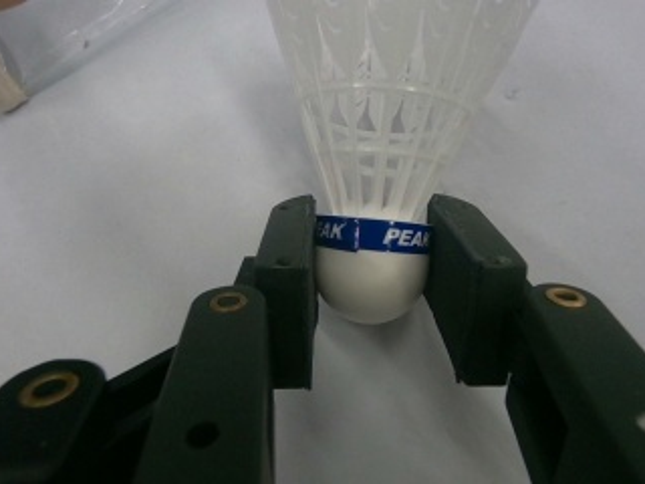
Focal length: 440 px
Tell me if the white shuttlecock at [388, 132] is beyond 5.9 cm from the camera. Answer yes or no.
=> yes
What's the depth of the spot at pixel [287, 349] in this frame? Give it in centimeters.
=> That's 7.6 cm.
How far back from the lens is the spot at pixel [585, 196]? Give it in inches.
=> Close to 4.5 in.
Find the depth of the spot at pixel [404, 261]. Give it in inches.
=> The spot at pixel [404, 261] sits about 3.2 in away.
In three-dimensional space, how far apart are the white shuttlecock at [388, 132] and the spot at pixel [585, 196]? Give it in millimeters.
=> My estimate is 68 mm.
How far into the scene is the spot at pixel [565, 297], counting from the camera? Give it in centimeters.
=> It's roughly 7.0 cm from the lens.
